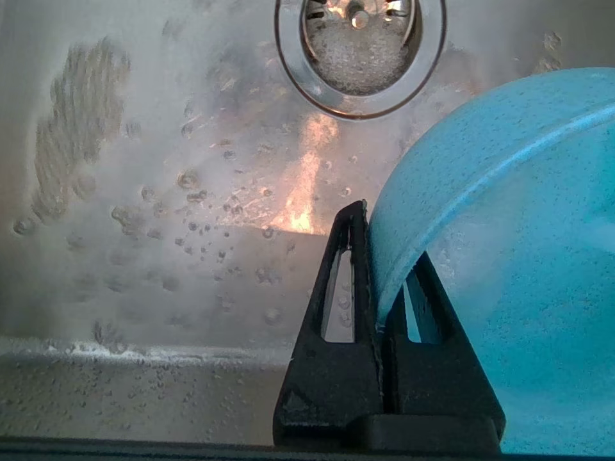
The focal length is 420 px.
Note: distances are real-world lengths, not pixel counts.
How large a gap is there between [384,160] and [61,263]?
264 millimetres

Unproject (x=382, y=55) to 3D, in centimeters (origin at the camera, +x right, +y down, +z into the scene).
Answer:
(5.8, -13.4, 31.6)

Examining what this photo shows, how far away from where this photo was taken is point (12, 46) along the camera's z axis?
265 mm

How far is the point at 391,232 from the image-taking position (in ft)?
0.334

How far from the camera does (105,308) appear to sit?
1.101ft

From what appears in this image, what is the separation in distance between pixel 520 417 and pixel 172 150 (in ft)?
0.891

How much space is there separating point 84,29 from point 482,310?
28.4cm

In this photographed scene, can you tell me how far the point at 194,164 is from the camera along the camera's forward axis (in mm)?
317

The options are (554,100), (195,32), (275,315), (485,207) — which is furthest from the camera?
(275,315)

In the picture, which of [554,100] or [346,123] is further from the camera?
[346,123]

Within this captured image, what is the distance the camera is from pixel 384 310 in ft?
0.302

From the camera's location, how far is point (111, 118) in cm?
29.3

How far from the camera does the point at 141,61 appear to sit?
0.930ft

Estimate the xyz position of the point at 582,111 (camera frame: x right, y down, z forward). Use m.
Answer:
(0.055, -0.024, 0.080)

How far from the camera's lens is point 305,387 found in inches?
3.06

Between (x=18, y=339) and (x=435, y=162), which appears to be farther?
(x=18, y=339)

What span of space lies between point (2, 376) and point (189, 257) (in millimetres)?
155

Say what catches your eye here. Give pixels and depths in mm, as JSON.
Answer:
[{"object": "blue bowl", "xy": [558, 268], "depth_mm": 150}]
